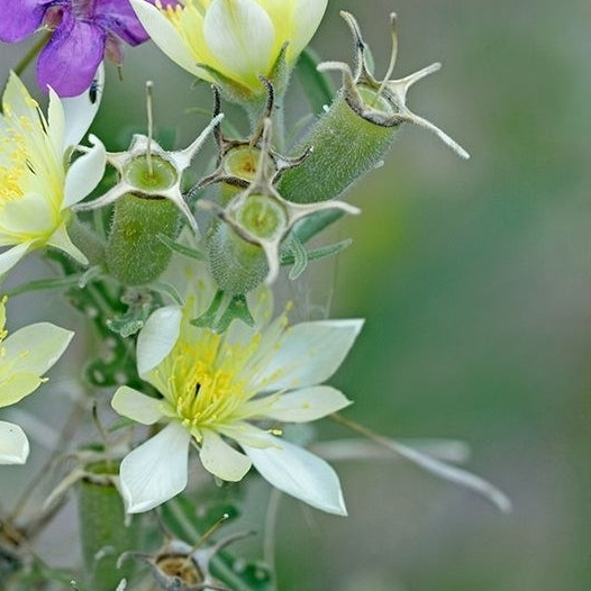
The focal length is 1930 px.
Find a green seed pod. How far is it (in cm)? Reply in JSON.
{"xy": [338, 151], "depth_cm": 26.8}
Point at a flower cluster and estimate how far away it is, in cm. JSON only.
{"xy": [73, 243], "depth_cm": 27.6}
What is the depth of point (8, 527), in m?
0.303
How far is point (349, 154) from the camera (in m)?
0.268
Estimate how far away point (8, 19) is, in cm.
28.0
